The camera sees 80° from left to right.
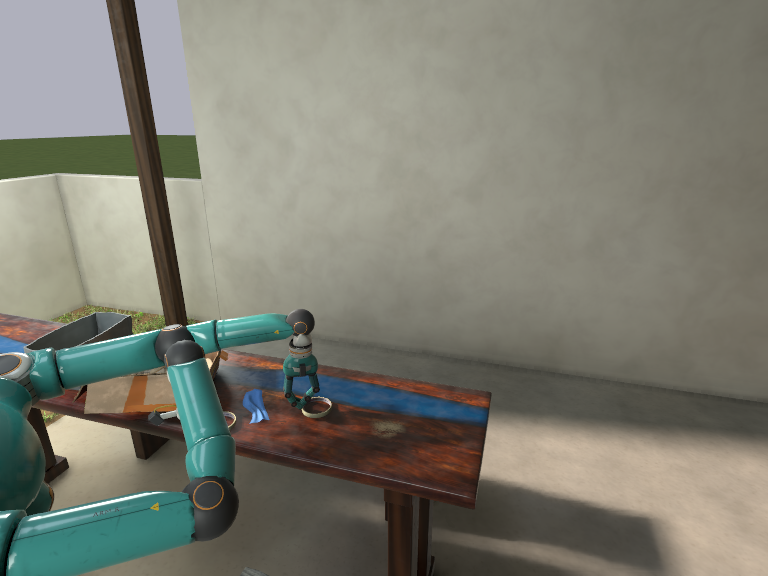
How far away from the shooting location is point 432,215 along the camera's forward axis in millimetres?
2775

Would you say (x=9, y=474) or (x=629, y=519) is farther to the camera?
(x=629, y=519)

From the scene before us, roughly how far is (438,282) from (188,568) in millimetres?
1951

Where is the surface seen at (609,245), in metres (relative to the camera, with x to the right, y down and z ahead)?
(1.254, -0.236, 2.536)

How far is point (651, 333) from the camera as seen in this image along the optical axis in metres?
2.627

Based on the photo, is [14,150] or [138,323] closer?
[138,323]

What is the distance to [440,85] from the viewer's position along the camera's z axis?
2519 millimetres

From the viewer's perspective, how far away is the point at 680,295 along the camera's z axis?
251.4cm

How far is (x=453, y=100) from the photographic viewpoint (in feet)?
8.283

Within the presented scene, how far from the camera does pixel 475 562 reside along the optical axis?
5.404ft

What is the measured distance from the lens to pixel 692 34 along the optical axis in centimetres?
212.5

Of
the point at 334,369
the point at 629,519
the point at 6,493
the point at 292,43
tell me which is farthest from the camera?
the point at 292,43

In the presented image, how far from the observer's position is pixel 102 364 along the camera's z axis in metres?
0.998

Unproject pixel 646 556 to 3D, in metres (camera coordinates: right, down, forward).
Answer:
(0.960, 0.982, 1.669)

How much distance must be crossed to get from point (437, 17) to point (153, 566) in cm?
278.1

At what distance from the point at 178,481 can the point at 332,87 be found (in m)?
2.234

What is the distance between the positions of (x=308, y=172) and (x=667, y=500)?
2544 mm

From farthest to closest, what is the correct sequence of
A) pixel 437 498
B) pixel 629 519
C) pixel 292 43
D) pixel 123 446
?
1. pixel 292 43
2. pixel 123 446
3. pixel 629 519
4. pixel 437 498

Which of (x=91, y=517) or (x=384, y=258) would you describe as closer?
(x=91, y=517)

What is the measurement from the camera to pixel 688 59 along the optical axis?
2.160 meters

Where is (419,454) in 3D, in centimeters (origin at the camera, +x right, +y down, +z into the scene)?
(8.5, 39.8, 109.0)

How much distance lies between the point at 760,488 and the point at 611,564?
2.913ft

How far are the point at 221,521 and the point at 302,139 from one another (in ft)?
8.335
